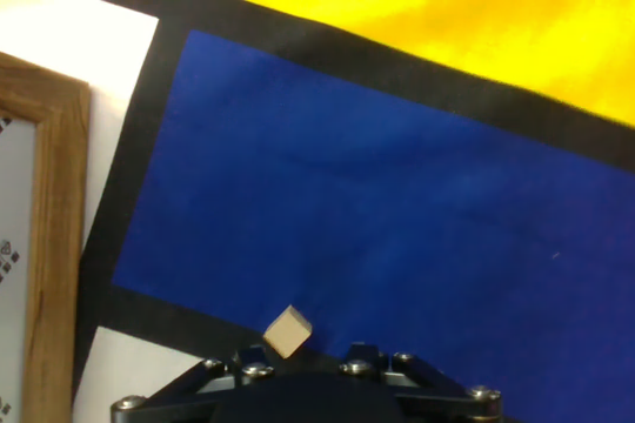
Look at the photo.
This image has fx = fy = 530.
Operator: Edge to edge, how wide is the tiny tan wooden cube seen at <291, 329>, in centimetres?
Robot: About 2.4 centimetres.
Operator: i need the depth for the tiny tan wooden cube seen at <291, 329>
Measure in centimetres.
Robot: About 30.1 centimetres.
